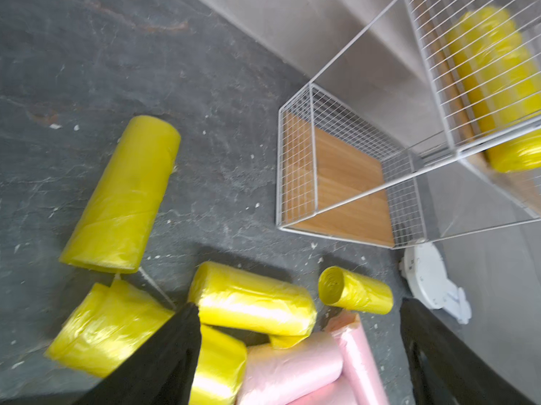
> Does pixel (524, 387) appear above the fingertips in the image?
no
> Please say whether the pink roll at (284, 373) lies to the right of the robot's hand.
no
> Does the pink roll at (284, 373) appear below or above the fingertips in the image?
below
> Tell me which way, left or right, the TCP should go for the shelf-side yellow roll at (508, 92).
right
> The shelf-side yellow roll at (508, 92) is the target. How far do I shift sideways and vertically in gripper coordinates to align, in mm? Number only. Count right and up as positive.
153, 61
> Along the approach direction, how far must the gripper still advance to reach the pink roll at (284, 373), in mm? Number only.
71
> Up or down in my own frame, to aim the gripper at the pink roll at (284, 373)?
down
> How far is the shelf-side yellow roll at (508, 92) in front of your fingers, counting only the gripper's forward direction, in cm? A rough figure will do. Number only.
12
